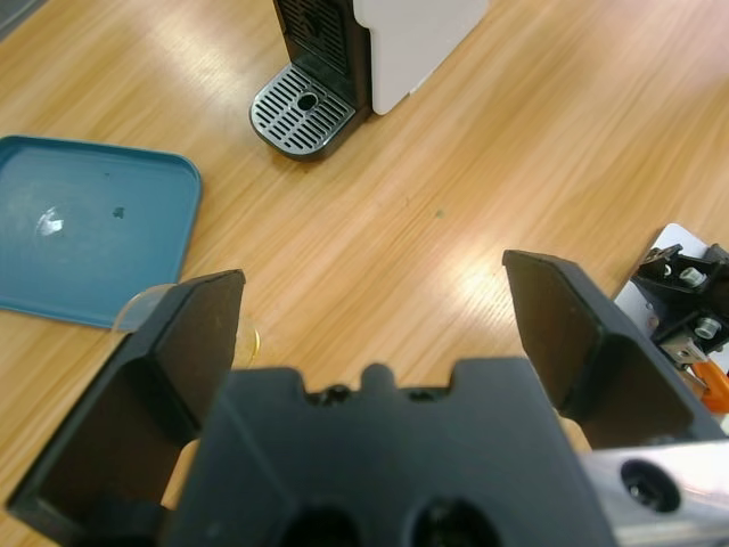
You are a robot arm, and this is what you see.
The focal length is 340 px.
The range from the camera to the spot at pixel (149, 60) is 35.3 cm.
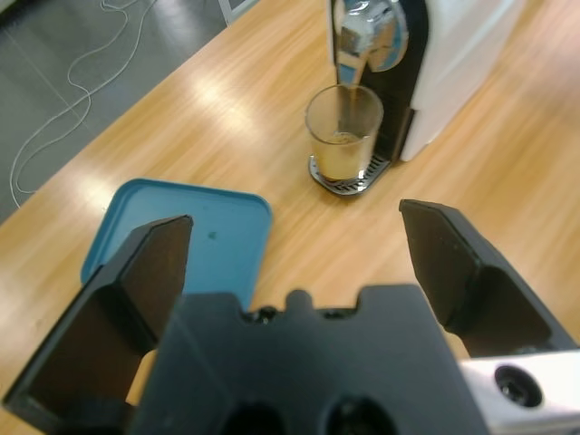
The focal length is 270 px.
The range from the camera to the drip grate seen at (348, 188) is 32.1 cm.
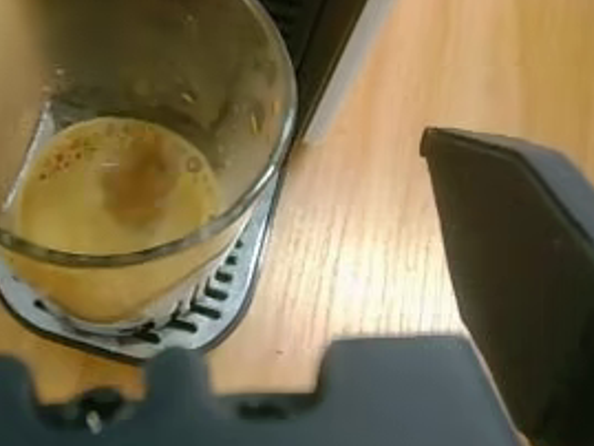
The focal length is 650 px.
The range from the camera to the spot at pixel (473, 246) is 11.3 cm.
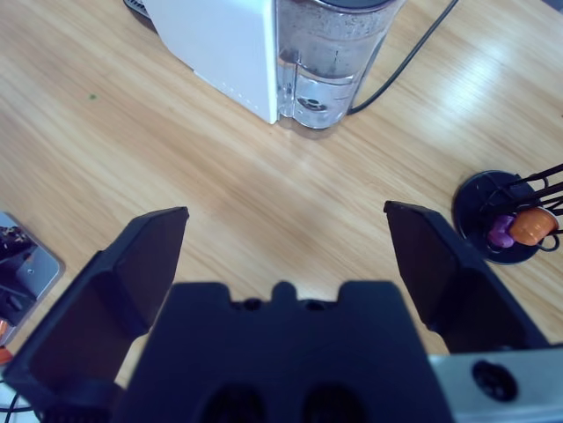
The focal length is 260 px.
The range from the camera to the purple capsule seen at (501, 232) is 26.3 cm.
